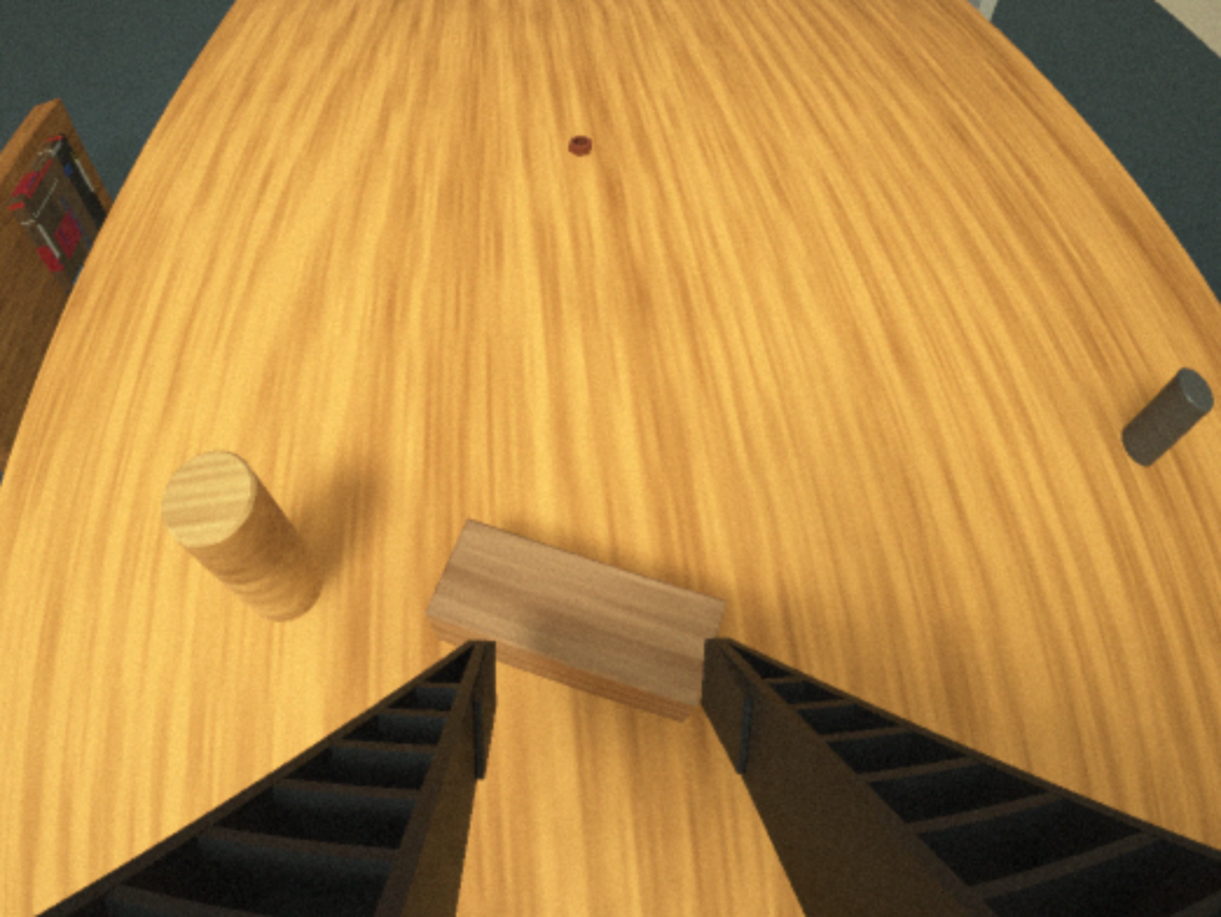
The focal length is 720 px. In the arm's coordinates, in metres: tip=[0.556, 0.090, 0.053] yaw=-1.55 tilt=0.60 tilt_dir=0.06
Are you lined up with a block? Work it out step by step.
Block: pixel (576, 621)
Spot straight below the gripper: (590, 716)
Error right in the picture ≈ -0.004 m
Error up in the picture ≈ 0.020 m
Picture right, in the arm's axes = (cos(yaw), sin(yaw)) = (cos(-1.55), sin(-1.55)) = (0.021, -1.000)
Picture up, in the arm's axes = (-sin(yaw), cos(yaw)) = (1.000, 0.021)
Move = error right × picture right + error up × picture up = -0.004 × (0.021, -1.000) + 0.020 × (1.000, 0.021) = (0.020, 0.004) m
Goal = tip + move = (0.556, 0.090) + (0.020, 0.004) = (0.576, 0.094) m
Distance to move = √(0.020² + 0.004²) = 0.02040 m
Lined up (within 0.02 m)? 0.02040 ≥ 0.02, so no
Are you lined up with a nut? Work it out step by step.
Nut: pixel (581, 146)
Spot straight below the gripper: (590, 716)
Error right in the picture ≈ 0.002 m
Error up in the picture ≈ 0.240 m
Picture right, in the arm's axes = (cos(yaw), sin(yaw)) = (cos(-1.55), sin(-1.55)) = (0.021, -1.000)
Picture up, in the arm's axes = (-sin(yaw), cos(yaw)) = (1.000, 0.021)
Move = error right × picture right + error up × picture up = 0.002 × (0.021, -1.000) + 0.240 × (1.000, 0.021) = (0.240, 0.003) m
Goal = tip + move = (0.556, 0.090) + (0.240, 0.003) = (0.796, 0.093) m
Distance to move = √(0.240² + 0.003²) = 0.240 m
Lined up (within 0.02 m)? 0.240 ≥ 0.02, so no
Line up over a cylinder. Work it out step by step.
Cylinder: pixel (242, 536)
Spot straight below the gripper: (590, 716)
Error right in the picture ≈ -0.081 m
Error up in the picture ≈ 0.029 m
Picture right, in the arm's axes = (cos(yaw), sin(yaw)) = (cos(-1.55), sin(-1.55)) = (0.021, -1.000)
Picture up, in the arm's axes = (-sin(yaw), cos(yaw)) = (1.000, 0.021)
Move = error right × picture right + error up × picture up = -0.081 × (0.021, -1.000) + 0.029 × (1.000, 0.021) = (0.027, 0.082) m
Goal = tip + move = (0.556, 0.090) + (0.027, 0.082) = (0.583, 0.172) m
Distance to move = √(0.027² + 0.082²) = 0.086 m
Lined up to begin with (within 0.02 m)? 0.086 ≥ 0.02, so no
